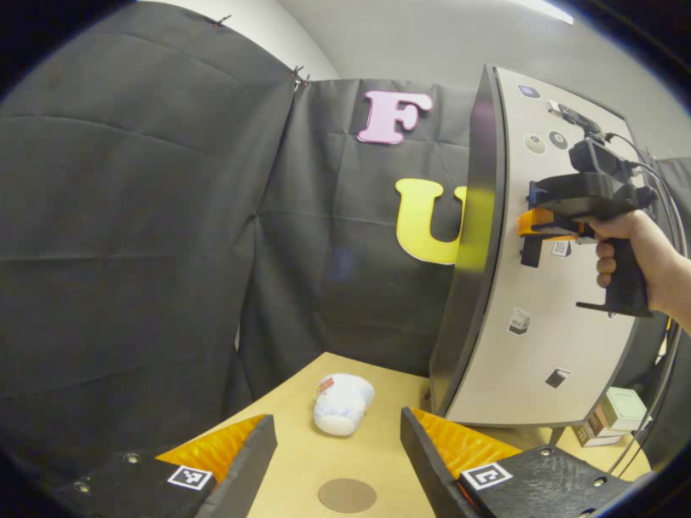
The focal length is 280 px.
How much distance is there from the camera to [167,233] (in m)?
0.794

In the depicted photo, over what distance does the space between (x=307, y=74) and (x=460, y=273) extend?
1560 mm

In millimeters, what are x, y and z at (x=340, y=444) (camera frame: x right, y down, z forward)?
(-10, 553, 562)

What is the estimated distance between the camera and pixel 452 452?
86mm

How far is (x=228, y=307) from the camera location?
109.1cm

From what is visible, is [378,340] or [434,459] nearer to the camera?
[434,459]

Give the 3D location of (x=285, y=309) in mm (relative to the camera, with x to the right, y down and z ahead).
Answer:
(-273, 262, 1200)

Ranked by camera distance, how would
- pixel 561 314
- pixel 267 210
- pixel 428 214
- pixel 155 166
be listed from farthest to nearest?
pixel 267 210
pixel 428 214
pixel 155 166
pixel 561 314

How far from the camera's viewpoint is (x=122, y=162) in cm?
57.3

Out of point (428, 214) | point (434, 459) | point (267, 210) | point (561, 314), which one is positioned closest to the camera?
point (434, 459)

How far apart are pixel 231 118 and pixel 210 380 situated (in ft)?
4.269

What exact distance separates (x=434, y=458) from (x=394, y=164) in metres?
1.193

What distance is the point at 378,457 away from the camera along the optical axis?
1.691 ft

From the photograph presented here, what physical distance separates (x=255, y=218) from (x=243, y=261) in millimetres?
239

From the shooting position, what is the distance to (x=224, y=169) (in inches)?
37.94

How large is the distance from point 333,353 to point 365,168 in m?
0.962

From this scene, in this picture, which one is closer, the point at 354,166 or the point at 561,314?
the point at 561,314

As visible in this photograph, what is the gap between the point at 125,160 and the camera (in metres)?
0.583

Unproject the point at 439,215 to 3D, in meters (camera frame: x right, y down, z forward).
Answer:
(0.379, -0.206, 1.046)

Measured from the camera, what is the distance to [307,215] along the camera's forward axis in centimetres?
117.7

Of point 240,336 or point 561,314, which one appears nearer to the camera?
point 561,314

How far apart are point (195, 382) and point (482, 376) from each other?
1.108 m

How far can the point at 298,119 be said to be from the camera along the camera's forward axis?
1.207m
